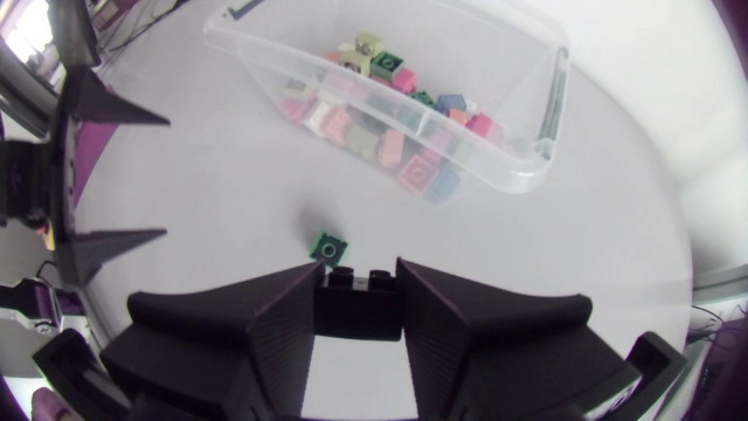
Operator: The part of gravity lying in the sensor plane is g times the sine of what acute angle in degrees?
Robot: 14
